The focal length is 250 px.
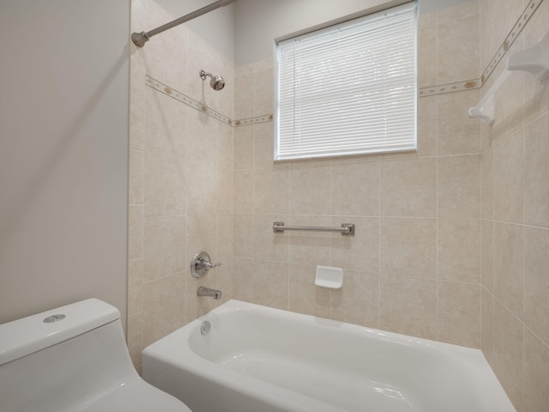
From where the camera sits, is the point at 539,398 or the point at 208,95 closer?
the point at 539,398

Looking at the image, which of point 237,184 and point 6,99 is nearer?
point 6,99

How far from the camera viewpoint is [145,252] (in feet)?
4.23

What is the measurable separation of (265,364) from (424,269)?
45.0 inches

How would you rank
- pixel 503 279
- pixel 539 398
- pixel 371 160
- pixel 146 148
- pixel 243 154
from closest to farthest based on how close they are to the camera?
pixel 539 398 < pixel 503 279 < pixel 146 148 < pixel 371 160 < pixel 243 154

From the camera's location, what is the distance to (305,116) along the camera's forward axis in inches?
69.9

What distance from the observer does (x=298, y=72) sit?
1.79 metres

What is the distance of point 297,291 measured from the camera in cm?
174

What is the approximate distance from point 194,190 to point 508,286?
1.59m

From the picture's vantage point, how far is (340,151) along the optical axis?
1651 millimetres

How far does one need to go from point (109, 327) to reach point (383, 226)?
1.43 m

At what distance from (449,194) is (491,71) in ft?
1.95

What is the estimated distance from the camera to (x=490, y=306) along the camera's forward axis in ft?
3.85

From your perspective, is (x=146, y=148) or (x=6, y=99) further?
(x=146, y=148)

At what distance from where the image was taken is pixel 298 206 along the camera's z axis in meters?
1.74

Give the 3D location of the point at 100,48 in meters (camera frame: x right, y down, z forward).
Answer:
(-0.75, -0.68, 1.09)

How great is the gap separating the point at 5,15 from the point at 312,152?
1.49 m

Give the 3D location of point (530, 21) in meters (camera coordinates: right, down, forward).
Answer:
(0.83, -0.60, 0.81)

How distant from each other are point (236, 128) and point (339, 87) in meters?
0.80

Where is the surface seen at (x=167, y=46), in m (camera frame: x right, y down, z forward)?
(-0.59, -0.88, 1.40)

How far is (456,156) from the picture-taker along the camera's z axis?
134cm

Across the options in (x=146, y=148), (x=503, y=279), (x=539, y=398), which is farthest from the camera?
(x=146, y=148)

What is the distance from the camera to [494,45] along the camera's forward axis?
3.69 feet
